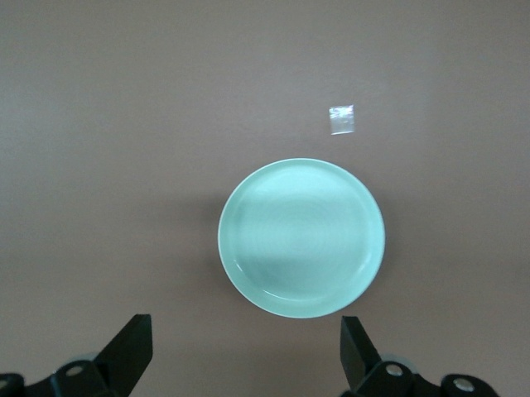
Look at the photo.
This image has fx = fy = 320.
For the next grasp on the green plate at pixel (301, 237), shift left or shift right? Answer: Right.
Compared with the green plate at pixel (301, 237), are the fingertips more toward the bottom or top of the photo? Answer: Bottom.
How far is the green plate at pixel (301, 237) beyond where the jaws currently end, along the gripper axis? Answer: Around 20.7 centimetres.
